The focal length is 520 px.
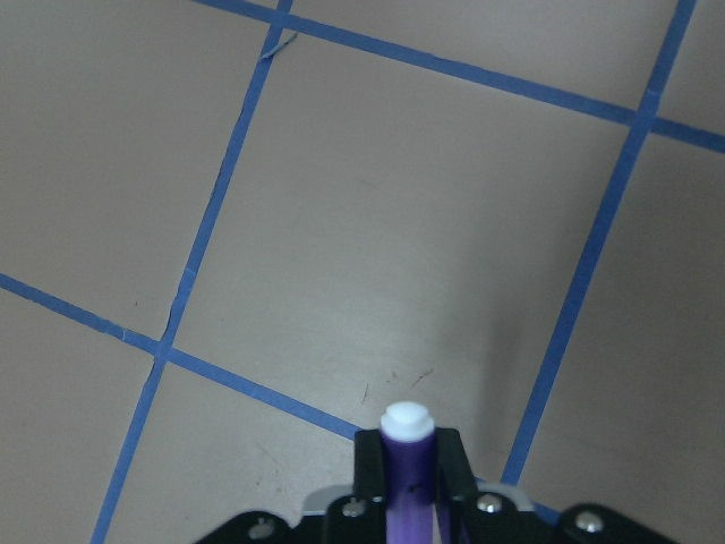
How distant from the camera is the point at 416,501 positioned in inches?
5.79

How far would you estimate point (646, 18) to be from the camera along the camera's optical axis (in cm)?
31.2

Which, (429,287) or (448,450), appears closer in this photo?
(448,450)

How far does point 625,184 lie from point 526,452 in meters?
0.172

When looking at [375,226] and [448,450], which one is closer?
[448,450]

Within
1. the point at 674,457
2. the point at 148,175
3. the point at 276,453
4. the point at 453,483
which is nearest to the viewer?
the point at 453,483

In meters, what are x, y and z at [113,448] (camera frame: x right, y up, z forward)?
(-0.178, -0.125, 0.368)

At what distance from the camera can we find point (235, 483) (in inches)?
13.81

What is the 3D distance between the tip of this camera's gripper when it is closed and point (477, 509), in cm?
5.0

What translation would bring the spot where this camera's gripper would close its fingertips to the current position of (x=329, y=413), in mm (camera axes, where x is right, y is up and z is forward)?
(-37, -34, 180)

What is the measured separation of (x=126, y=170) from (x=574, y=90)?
0.305 meters

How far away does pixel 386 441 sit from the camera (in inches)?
5.70

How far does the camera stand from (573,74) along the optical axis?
319 millimetres

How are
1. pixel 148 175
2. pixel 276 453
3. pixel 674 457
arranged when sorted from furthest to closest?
pixel 148 175 > pixel 276 453 > pixel 674 457

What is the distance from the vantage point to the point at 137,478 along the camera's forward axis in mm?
364

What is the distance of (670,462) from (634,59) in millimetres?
239

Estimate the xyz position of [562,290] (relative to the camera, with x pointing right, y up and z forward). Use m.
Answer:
(0.118, -0.012, 0.317)

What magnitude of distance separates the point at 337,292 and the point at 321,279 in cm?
1.4

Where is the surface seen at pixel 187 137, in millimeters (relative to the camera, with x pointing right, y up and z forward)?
(-125, 93, 364)

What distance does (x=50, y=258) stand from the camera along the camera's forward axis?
1.252 feet

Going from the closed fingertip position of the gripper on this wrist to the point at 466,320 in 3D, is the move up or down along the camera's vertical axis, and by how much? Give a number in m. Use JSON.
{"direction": "up", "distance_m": 0.028}

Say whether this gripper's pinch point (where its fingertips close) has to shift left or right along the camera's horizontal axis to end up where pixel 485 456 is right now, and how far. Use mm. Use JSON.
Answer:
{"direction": "right", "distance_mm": 61}

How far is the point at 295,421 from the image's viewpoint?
345mm

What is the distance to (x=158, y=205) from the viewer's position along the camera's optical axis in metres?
0.367

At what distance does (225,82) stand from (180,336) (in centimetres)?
17.8

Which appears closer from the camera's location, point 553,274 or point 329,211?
point 553,274

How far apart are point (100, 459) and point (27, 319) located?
0.380 feet
